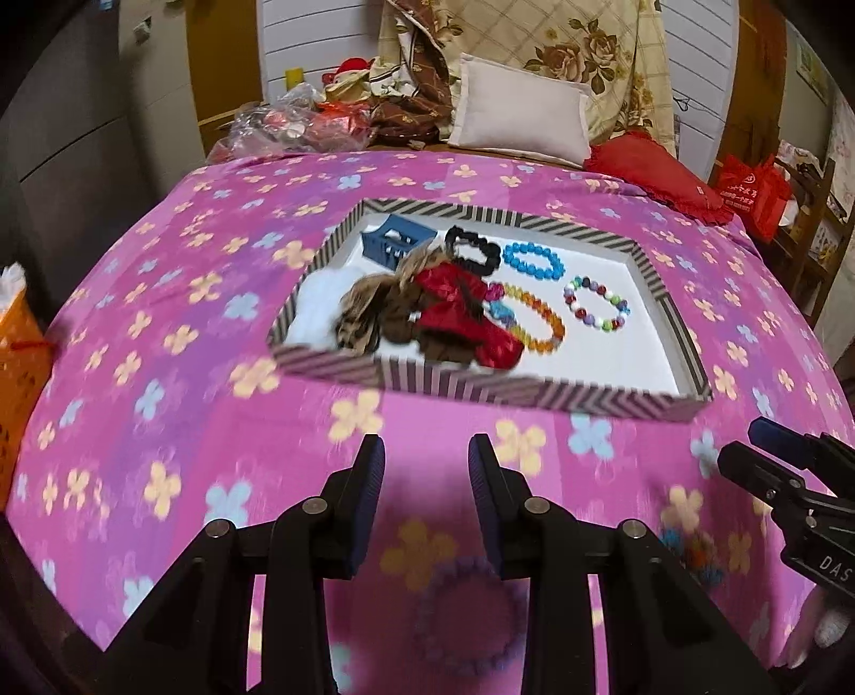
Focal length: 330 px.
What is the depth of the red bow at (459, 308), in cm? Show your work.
True size ≈ 10.0 cm
Edge pixels: (414, 280), (523, 348)
Size in the image = √((523 - 414)² + (348 - 280)²) = 128 px
Distance from the camera = focal length × true size / size in the image = 330 × 10.0 / 128 = 25.8 cm
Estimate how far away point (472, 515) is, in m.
0.17
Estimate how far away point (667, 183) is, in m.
0.55
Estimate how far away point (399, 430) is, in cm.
20.6
